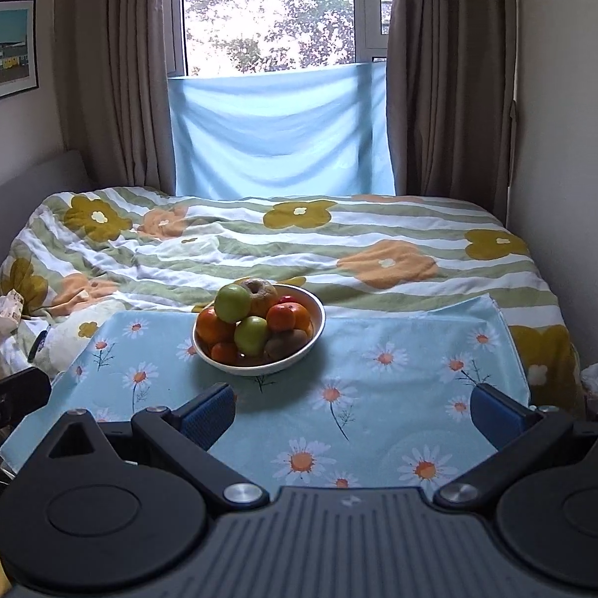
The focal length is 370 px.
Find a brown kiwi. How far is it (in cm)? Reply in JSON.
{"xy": [287, 342], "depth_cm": 46.7}
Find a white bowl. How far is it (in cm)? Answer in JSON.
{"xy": [313, 341], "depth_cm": 48.1}
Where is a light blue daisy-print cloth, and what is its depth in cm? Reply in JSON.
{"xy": [394, 371], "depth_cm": 47.9}
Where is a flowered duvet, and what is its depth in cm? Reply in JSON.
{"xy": [296, 243], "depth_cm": 117.7}
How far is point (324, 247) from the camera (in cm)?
115.2
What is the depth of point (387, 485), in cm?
34.3
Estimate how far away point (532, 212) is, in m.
1.281
